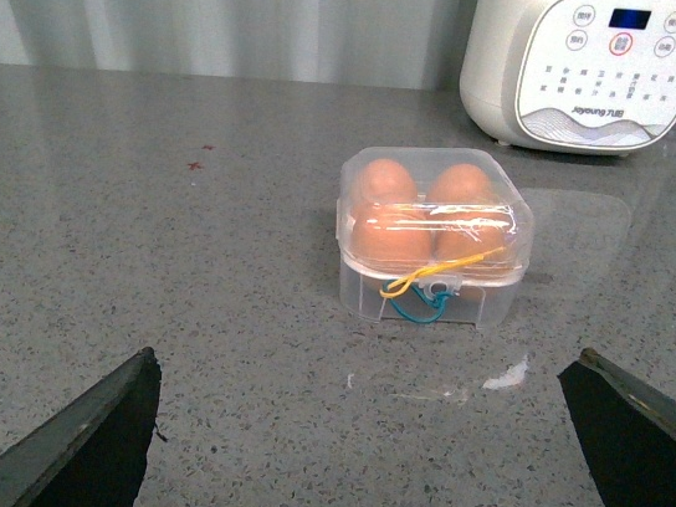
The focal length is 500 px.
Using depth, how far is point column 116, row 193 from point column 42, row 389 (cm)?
20.5 cm
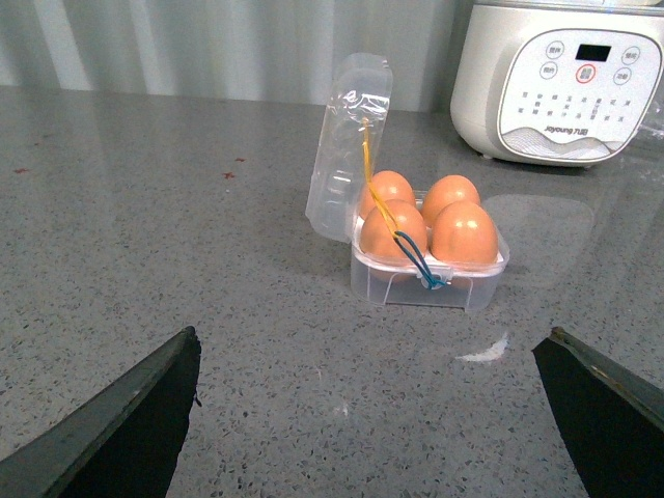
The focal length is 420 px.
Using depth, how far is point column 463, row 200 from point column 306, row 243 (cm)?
12.3 cm
